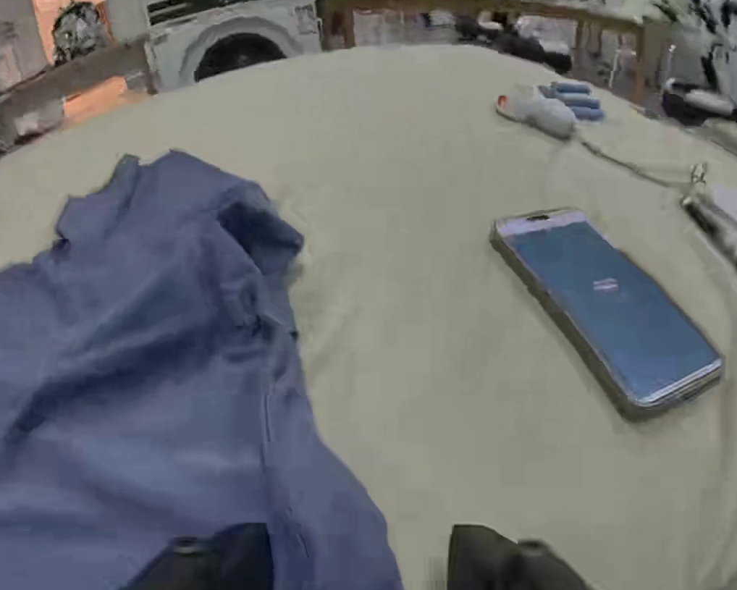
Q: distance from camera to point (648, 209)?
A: Point (648, 209) sits about 282 mm away.
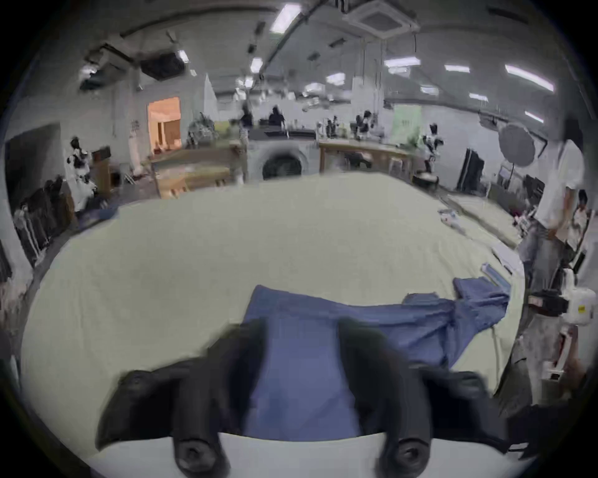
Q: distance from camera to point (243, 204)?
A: Point (243, 204) sits about 637 mm away.
